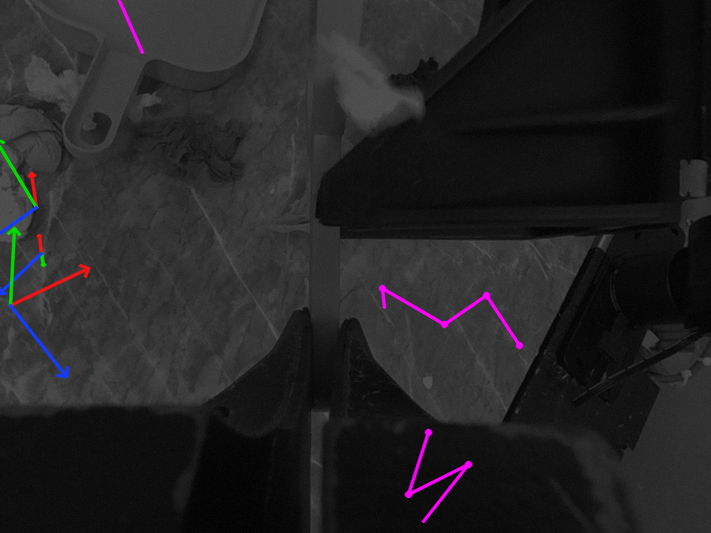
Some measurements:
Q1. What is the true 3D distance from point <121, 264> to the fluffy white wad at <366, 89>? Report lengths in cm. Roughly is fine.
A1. Estimated: 25 centimetres.

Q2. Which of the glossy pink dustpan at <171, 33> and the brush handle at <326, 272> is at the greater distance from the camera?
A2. The glossy pink dustpan, by depth.

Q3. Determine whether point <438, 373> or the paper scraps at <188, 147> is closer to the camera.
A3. It looks like the paper scraps at <188, 147> is nearer.

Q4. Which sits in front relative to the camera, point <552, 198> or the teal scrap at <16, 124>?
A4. That's point <552, 198>.

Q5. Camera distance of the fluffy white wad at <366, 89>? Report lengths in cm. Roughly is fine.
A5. Its depth is about 10 centimetres.

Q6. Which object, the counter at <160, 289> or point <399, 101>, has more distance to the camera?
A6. the counter at <160, 289>

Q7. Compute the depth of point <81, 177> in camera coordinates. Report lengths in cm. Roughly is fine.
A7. Looks like 30 centimetres.

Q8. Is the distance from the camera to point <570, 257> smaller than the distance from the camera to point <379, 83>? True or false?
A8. False.

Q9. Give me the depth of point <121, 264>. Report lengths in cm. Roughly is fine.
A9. Around 30 centimetres.

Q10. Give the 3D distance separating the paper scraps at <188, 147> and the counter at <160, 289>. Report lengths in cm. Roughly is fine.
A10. approx 9 centimetres

